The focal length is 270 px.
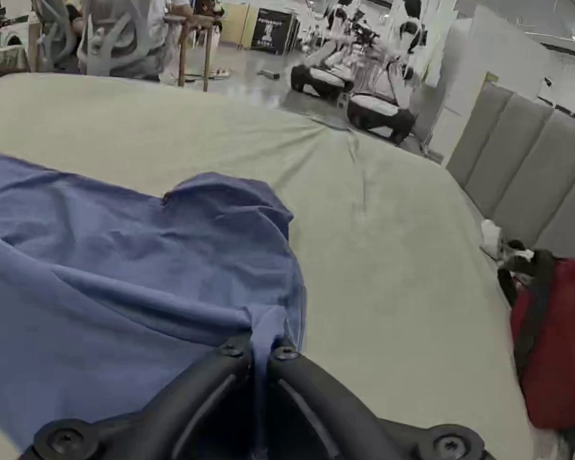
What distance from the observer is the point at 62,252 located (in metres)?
0.224

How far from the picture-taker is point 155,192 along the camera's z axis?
35.0 centimetres

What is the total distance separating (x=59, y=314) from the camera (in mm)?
166

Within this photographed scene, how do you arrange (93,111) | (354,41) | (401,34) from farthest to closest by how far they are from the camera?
1. (354,41)
2. (401,34)
3. (93,111)

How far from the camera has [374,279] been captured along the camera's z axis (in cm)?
34.4

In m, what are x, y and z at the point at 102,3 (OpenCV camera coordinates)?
(-0.878, -1.096, 0.775)

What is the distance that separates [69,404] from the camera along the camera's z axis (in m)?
0.131

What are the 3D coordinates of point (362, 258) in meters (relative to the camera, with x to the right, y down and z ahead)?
(0.105, 0.040, 0.369)

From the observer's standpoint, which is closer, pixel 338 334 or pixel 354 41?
pixel 338 334

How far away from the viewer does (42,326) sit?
0.154 m

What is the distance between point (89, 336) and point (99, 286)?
0.144ft

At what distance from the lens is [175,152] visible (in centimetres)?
44.6

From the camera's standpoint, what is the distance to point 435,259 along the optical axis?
1.361 feet

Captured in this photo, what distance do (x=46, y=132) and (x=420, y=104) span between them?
342.1 cm

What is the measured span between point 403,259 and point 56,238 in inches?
18.34

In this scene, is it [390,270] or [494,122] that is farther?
[494,122]

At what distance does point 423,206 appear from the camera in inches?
21.47

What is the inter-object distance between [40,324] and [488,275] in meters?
0.647

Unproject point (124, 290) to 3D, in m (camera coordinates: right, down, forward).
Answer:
(-0.133, 0.052, 0.193)

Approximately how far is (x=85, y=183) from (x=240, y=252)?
0.801 ft

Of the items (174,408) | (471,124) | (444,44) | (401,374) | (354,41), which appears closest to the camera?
(174,408)

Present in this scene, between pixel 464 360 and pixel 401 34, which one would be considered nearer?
pixel 464 360

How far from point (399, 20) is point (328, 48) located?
1.253m
